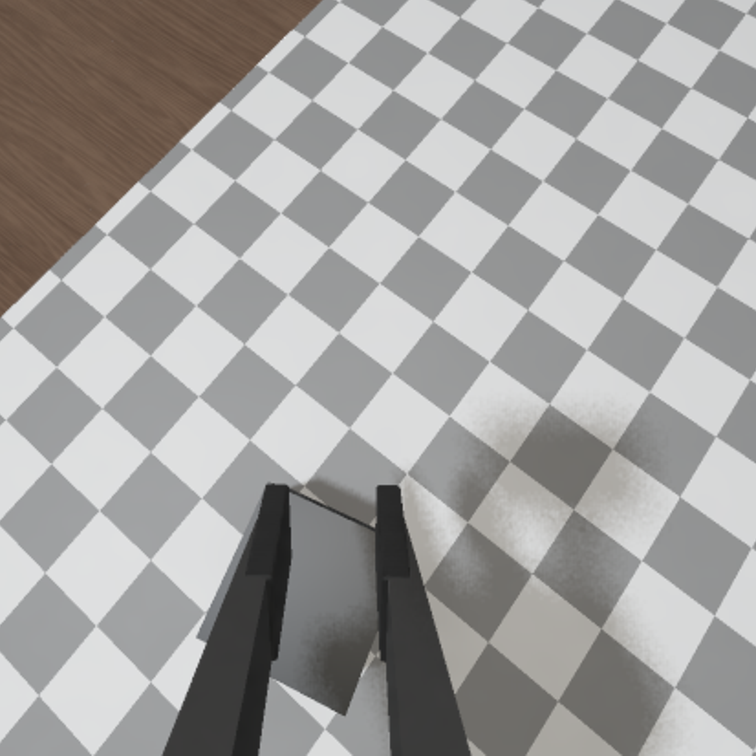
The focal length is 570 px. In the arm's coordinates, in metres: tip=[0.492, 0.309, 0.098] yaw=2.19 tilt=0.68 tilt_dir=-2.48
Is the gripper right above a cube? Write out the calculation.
Cube: pixel (321, 603)
Where the gripper would land if lowered straight down: (352, 516)
Gap right in the picture: about -0.009 m
Gap up in the picture: about -0.028 m
Picture right, in the arm's axes = (cos(yaw), sin(yaw)) = (cos(2.19), sin(2.19)) = (-0.580, 0.814)
Picture up, in the arm's axes = (-sin(yaw), cos(yaw)) = (-0.814, -0.580)
Move = gap right * picture right + gap up * picture up = -0.009 * (-0.580, 0.814) + (-0.028) * (-0.814, -0.580) = (0.028, 0.009) m
New position = tip + move = (0.492, 0.309) + (0.028, 0.009) = (0.520, 0.318) m
Distance to move = sqrt(0.028^2 + 0.009^2) = 0.029 m
Lined up (within 0.02 m)? 0.029 >= 0.02, so no
